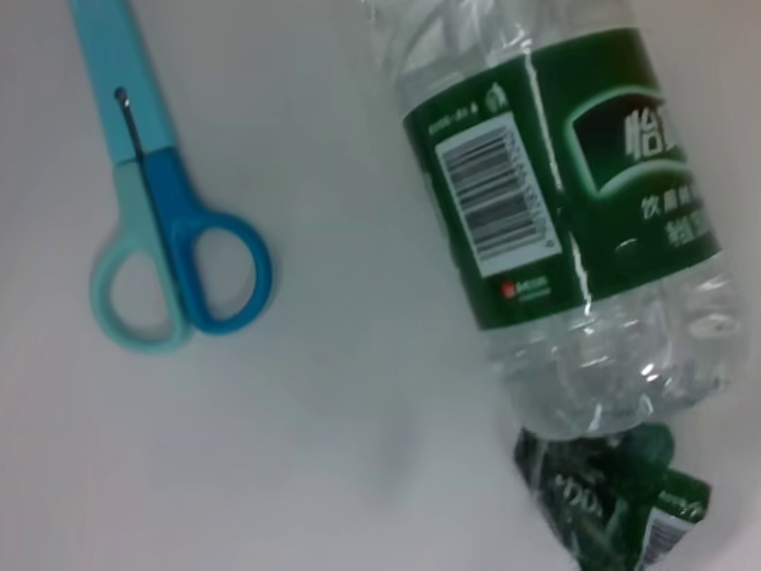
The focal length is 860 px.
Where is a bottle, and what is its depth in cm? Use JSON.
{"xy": [573, 189], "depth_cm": 17.7}
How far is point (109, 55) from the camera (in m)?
0.240
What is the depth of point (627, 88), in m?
0.182
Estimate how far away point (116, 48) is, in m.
0.240
